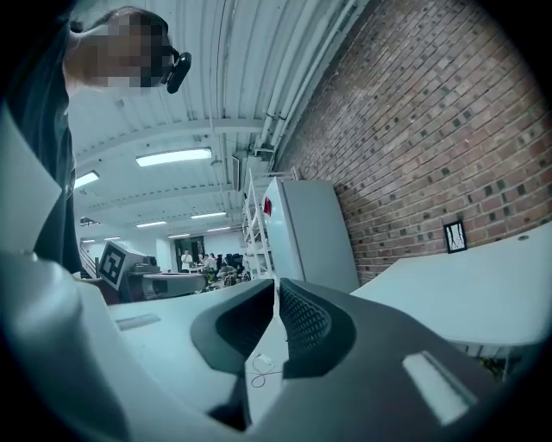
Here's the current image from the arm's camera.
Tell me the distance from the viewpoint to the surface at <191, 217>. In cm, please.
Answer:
378 centimetres
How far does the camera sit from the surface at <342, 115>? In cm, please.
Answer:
90 centimetres
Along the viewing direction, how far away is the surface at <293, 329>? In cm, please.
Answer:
8 centimetres
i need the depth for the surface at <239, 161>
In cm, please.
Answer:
226 centimetres
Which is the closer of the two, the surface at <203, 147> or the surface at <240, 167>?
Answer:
the surface at <203, 147>
